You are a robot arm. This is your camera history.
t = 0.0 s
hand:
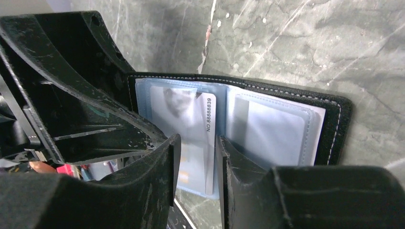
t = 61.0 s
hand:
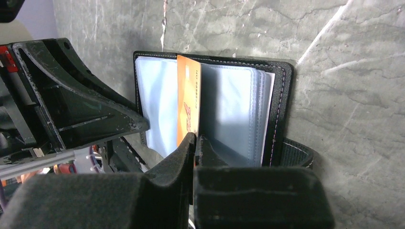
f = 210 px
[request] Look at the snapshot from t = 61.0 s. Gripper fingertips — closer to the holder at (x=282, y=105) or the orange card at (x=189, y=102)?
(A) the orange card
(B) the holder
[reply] (A) the orange card
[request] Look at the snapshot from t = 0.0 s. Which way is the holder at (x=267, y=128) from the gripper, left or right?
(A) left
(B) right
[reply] (B) right
